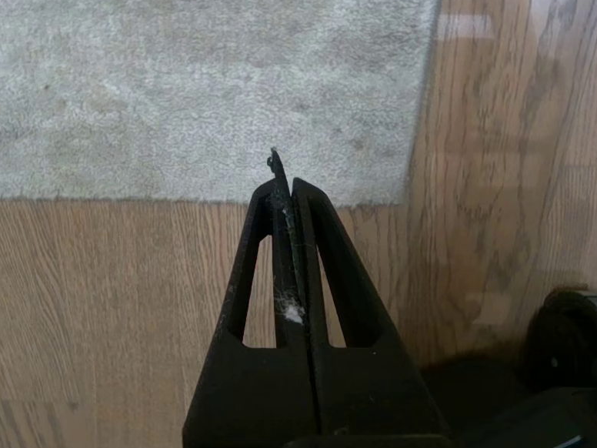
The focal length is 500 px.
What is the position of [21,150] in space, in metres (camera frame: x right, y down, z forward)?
(-0.267, -0.071, 0.454)

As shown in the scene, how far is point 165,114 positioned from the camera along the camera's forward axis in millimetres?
447

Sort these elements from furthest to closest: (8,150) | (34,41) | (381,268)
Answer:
(381,268)
(8,150)
(34,41)

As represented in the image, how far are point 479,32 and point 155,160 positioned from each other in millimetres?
312

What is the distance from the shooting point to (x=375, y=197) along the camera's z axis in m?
0.491

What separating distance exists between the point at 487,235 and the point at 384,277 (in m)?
0.113

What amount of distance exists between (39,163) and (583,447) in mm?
504

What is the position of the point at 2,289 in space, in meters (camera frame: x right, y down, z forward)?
(-0.336, 0.075, 0.533)

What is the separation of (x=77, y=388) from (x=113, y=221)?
0.249m

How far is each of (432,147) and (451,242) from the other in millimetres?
109

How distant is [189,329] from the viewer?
56.9 centimetres

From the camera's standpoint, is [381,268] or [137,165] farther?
[381,268]

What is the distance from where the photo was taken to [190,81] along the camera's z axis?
0.436 metres

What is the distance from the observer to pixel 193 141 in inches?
18.07

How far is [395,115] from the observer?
459 mm

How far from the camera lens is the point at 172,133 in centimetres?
45.5

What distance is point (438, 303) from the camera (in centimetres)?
57.3

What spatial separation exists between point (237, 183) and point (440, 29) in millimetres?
225

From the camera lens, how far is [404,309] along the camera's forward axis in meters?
0.573

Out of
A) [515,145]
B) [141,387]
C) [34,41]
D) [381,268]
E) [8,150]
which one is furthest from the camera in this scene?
[141,387]

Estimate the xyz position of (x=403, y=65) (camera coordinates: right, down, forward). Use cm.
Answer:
(8.9, -13.7, 44.1)

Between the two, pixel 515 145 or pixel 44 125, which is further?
pixel 515 145
